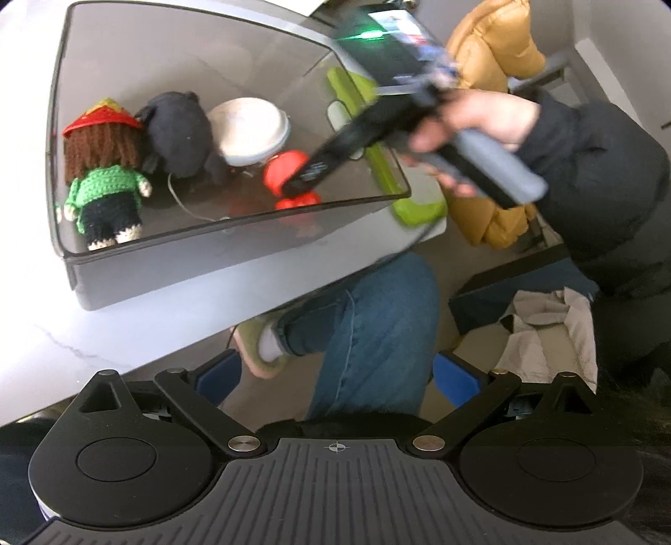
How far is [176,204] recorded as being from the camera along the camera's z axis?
0.848 ft

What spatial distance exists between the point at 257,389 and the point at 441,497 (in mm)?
732

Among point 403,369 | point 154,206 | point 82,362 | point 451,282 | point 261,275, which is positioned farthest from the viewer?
point 451,282

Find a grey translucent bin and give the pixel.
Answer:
(235, 222)

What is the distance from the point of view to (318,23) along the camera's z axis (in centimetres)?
151.9

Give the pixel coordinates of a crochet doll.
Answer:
(105, 168)

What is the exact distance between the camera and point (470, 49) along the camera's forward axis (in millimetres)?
795

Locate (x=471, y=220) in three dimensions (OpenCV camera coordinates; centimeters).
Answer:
(43.4, -17.8, 92.1)

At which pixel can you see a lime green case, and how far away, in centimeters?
[415,210], 55.4 centimeters

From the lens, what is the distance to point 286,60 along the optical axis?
28.8 cm

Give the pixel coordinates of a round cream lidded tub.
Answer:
[252,130]

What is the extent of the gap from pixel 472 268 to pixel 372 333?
5.252 ft

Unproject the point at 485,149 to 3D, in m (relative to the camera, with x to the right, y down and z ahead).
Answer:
(0.102, -0.086, 0.182)

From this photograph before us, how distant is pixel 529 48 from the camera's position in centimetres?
80.9

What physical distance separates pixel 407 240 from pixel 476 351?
2.551ft

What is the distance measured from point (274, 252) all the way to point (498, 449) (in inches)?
11.99

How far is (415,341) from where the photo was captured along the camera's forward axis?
39.2 centimetres

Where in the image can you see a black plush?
(180, 134)

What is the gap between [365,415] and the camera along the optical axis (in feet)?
1.153

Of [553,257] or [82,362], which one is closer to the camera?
[82,362]

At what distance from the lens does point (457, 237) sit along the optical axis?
1761 millimetres

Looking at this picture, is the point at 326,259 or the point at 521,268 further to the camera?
the point at 521,268

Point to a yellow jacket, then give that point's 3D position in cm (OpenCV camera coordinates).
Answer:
(495, 42), at (57.7, -83.8, 77.5)
